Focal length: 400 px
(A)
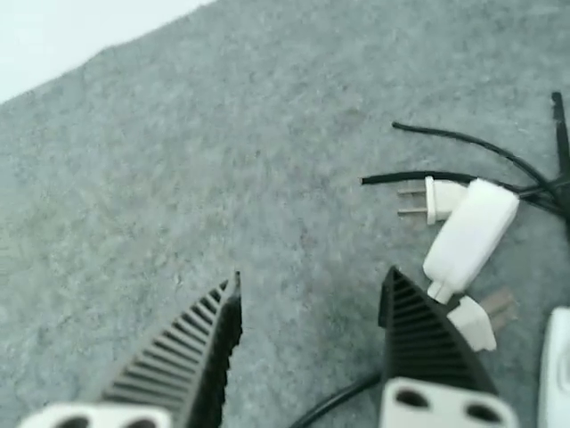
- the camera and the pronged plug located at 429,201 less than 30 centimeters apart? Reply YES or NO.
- YES
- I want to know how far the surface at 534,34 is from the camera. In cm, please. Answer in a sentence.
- The estimated depth of the surface at 534,34 from the camera is 23.0 centimeters.
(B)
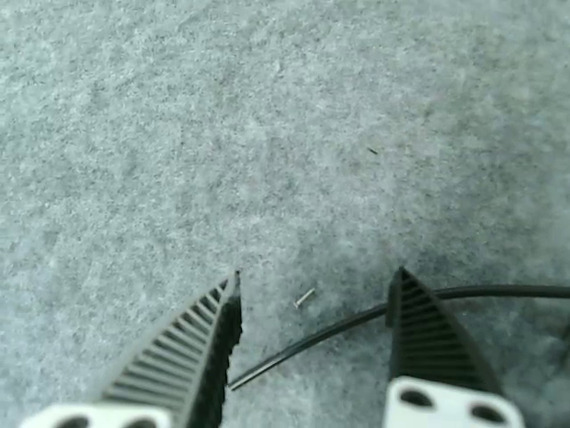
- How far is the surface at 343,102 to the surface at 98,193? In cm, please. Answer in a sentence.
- As the crow flies, the surface at 343,102 to the surface at 98,193 is 10.6 centimeters.
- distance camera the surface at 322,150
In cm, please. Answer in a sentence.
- The surface at 322,150 appears at a camera distance of 15.1 centimeters.
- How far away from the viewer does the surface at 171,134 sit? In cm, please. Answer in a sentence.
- In camera coordinates, the surface at 171,134 has a depth of 16.5 centimeters.
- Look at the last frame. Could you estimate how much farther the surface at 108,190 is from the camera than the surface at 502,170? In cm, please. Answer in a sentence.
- The extra depth of the surface at 108,190 over the surface at 502,170 is 3.2 centimeters.
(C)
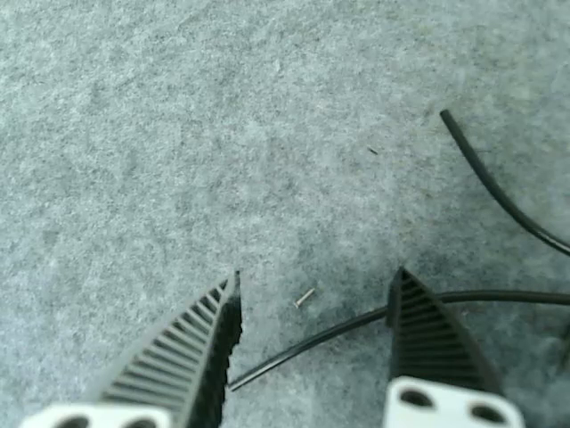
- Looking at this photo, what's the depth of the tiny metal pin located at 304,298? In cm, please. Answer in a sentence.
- The estimated depth of the tiny metal pin located at 304,298 from the camera is 16.2 centimeters.
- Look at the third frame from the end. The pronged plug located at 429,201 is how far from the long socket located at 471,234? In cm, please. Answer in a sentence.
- The estimated distance from the pronged plug located at 429,201 to the long socket located at 471,234 is 3.1 centimeters.
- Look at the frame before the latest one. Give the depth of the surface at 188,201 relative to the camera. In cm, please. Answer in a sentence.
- The z-distance from the camera to the surface at 188,201 is 15.9 centimeters.
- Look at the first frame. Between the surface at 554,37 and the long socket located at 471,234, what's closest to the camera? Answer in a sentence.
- Between the long socket located at 471,234 and the surface at 554,37, the nearer to the camera turns out to be the long socket located at 471,234.
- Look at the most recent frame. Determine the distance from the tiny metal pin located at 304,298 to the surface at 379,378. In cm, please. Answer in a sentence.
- The 3D distance between the tiny metal pin located at 304,298 and the surface at 379,378 comes to 4.0 centimeters.
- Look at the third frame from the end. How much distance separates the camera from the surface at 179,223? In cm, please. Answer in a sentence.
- The surface at 179,223 has a depth from the camera of 23.6 centimeters.
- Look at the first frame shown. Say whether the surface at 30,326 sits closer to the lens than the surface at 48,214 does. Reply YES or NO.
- YES
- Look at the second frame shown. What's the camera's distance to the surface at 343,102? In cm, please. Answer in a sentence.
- In camera coordinates, the surface at 343,102 has a depth of 15.2 centimeters.
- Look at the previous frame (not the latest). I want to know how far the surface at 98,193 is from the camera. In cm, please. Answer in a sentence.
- Along the camera's viewing axis, the surface at 98,193 is 16.8 centimeters out.
